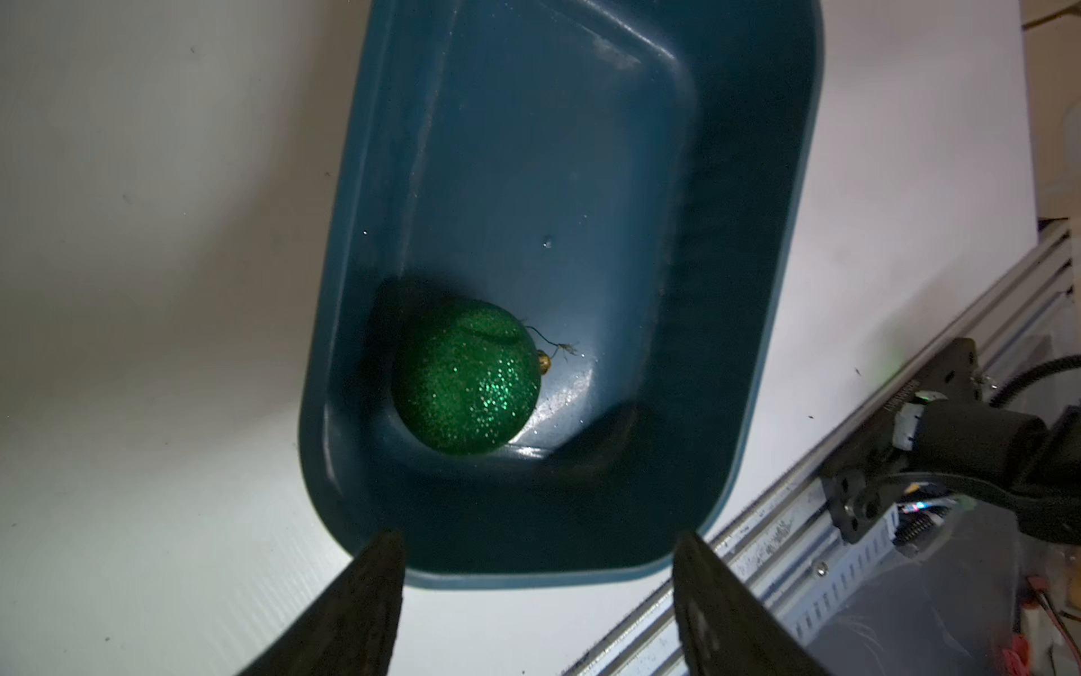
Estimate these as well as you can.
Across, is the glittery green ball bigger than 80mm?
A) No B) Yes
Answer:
A
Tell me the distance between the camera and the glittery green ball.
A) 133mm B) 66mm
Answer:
A
